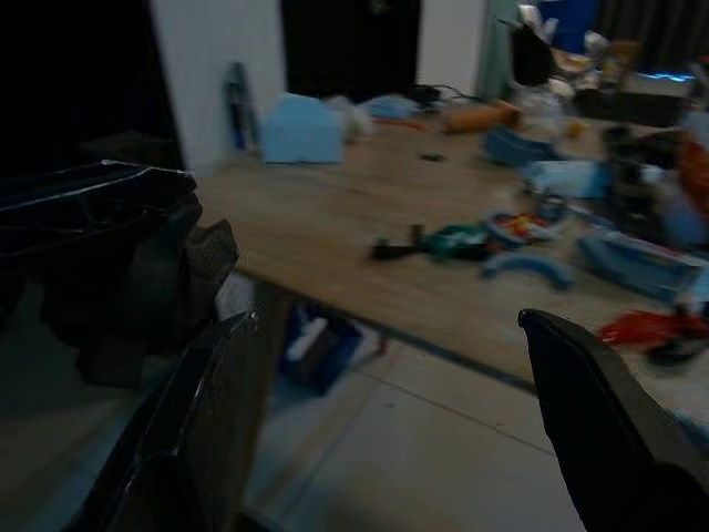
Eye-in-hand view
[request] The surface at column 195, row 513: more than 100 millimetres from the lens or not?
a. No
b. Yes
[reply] a.
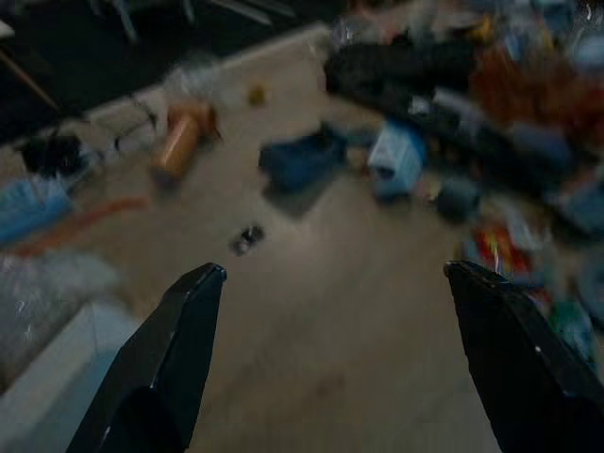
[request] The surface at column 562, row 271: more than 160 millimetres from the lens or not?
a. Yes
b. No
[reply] a.
